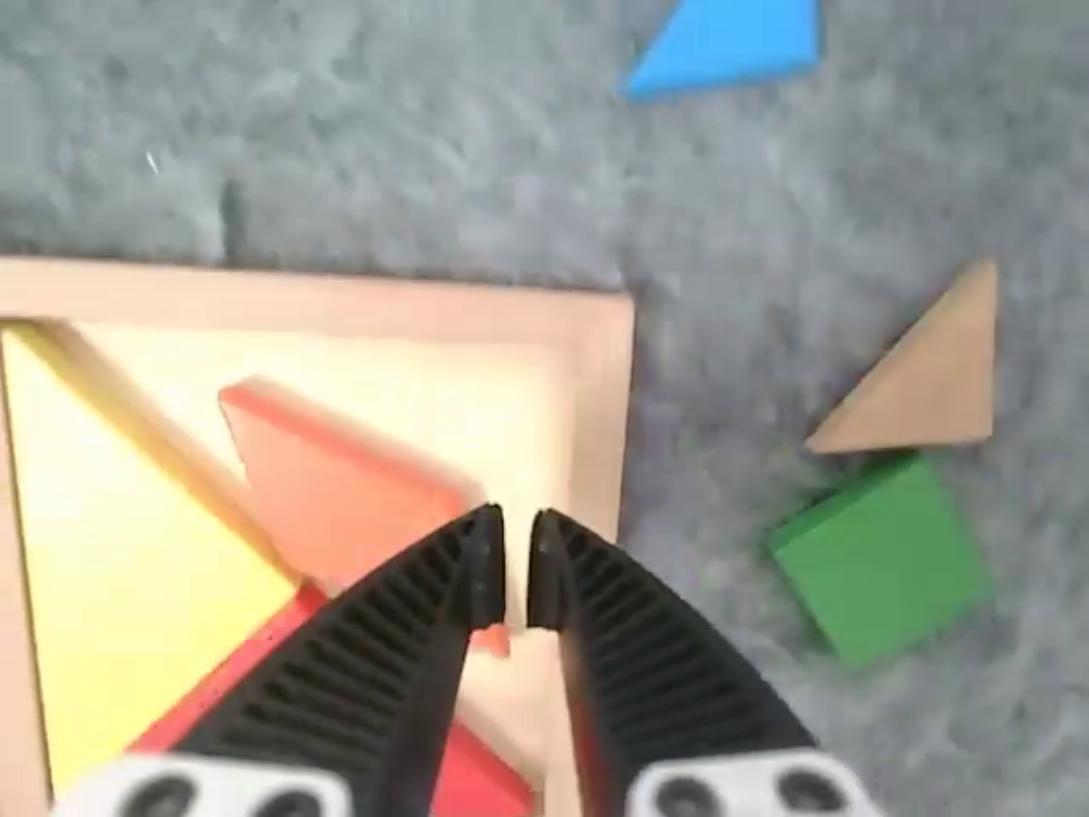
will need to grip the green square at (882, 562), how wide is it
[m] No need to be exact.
0.04
